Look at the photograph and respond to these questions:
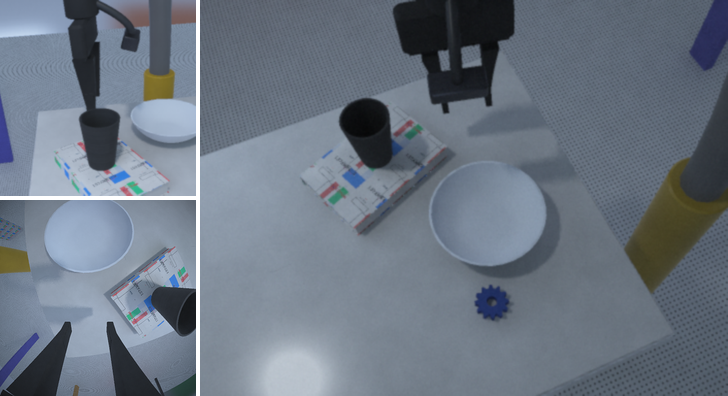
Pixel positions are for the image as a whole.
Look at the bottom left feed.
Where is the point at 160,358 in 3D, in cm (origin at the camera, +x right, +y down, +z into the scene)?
(115.7, 112.5, 132.7)

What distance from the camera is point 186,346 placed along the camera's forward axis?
4.210ft

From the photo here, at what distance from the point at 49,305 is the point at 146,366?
1.98m

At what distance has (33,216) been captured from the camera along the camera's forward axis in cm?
15.1

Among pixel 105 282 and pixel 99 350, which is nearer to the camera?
pixel 105 282

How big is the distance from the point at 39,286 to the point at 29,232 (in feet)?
0.46

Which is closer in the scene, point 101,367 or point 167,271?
point 167,271

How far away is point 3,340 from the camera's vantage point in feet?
4.49

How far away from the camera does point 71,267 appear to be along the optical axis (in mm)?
150

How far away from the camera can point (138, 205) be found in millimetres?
143

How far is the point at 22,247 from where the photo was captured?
939mm

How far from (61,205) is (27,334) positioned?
1743 mm

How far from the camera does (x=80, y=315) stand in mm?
206

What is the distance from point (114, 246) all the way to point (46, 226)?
0.13 metres

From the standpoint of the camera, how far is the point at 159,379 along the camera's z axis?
1537mm

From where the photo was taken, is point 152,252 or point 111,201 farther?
point 152,252

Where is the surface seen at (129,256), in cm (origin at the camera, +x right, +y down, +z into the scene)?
(6.1, -8.1, 17.6)
